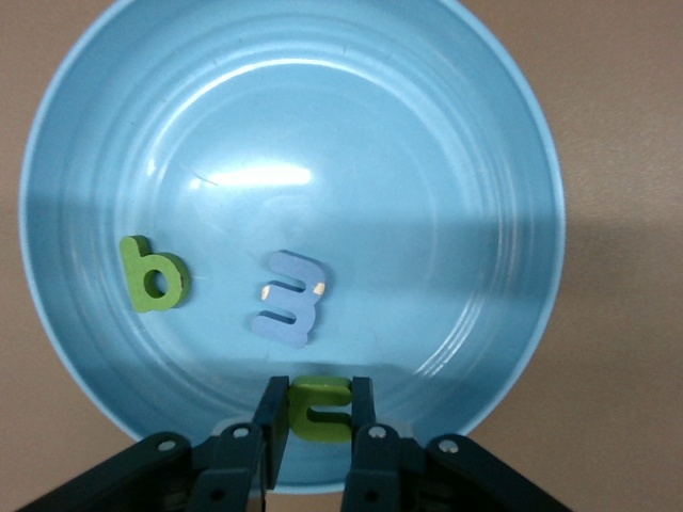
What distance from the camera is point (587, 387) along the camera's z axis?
0.581ft

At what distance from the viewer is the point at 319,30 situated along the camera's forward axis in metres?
0.155

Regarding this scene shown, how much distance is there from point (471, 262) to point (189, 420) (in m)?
0.134

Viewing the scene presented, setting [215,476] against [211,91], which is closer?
[215,476]

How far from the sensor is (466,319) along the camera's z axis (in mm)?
166

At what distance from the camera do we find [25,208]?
0.502 ft

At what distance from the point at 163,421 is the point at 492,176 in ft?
0.541

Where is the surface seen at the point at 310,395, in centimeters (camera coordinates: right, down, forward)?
(-1.2, 4.7, 14.6)

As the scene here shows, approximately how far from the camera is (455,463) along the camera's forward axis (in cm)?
10.3

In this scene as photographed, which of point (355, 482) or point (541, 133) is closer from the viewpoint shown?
point (355, 482)

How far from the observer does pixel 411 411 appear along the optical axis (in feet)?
0.548

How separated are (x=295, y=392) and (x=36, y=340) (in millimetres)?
134

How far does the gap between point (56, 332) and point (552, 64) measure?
0.221 metres

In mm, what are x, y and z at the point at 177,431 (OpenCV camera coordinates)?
(-70, 71, 171)

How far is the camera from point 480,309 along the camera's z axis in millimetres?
163

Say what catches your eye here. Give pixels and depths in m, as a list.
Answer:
- pale blue letter (289, 300): 0.168 m
- blue plate (374, 128): 0.163 m

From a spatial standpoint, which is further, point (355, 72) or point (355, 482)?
point (355, 72)

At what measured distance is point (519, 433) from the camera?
0.182 meters
